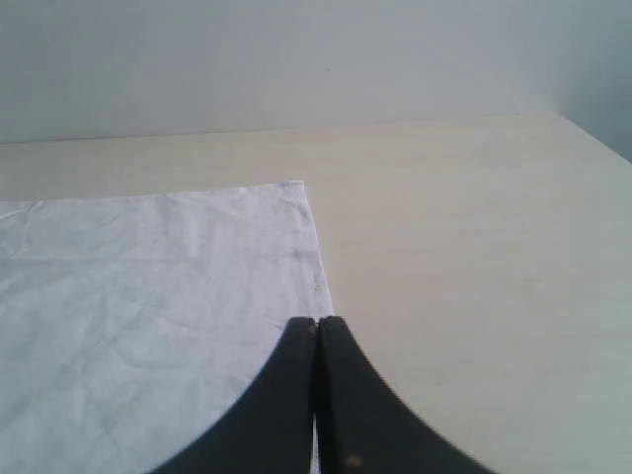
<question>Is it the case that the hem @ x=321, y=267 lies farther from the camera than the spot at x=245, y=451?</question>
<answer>yes</answer>
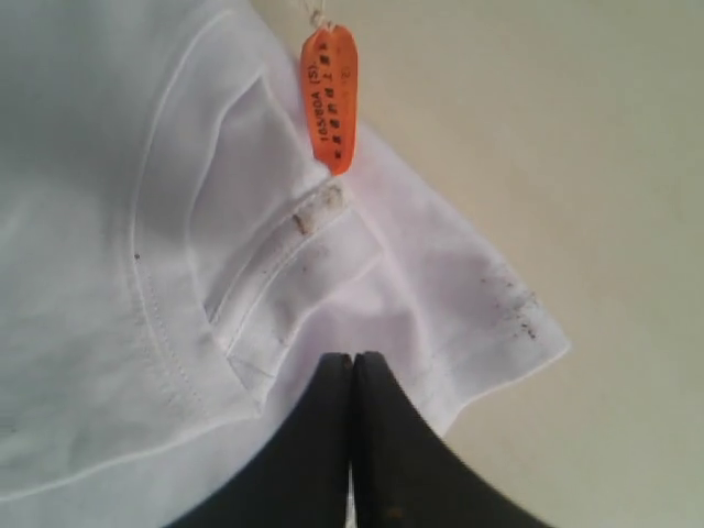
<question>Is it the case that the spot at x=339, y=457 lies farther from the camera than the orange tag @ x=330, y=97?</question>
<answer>no</answer>
